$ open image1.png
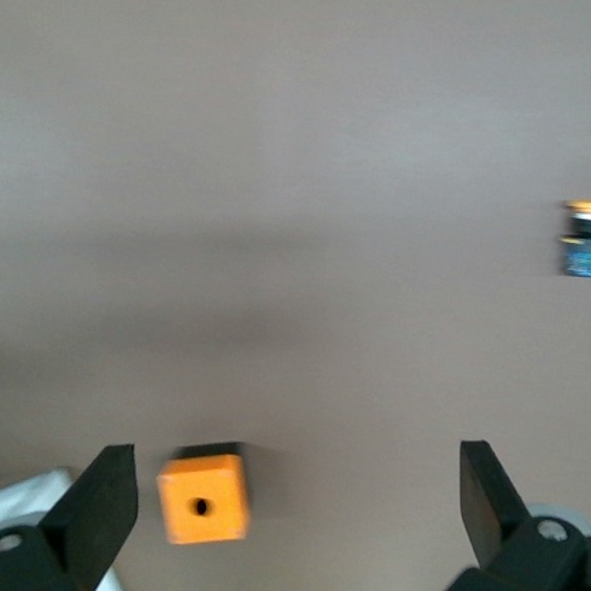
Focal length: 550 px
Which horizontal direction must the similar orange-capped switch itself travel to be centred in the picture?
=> right
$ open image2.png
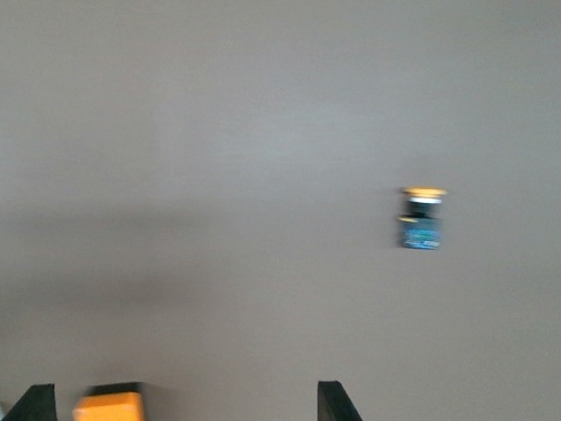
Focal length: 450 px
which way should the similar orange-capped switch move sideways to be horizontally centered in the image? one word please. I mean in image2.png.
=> right
